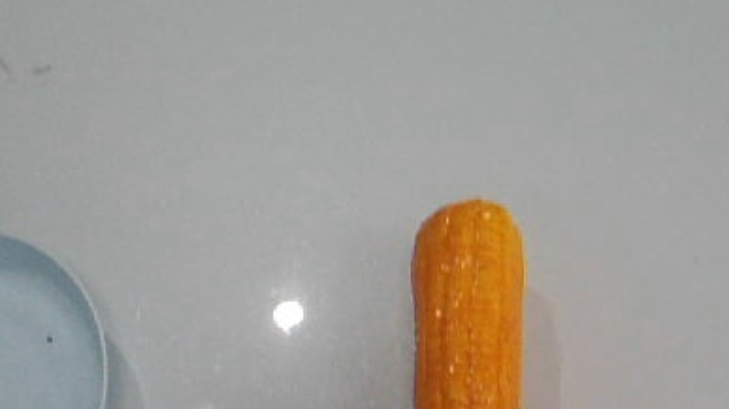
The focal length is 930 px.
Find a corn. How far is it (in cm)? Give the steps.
Location: (466, 268)
Opposite edges: (415, 379), (520, 379)
Apparent span = 520 - 415 = 105 px
Physical span ≈ 3.8 cm
Distance from the camera = focal length * physical span / apparent span = 930 * 3.8 / 105 = 33.7 cm
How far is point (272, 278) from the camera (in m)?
0.41
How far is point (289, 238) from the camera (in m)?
0.41
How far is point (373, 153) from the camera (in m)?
0.43
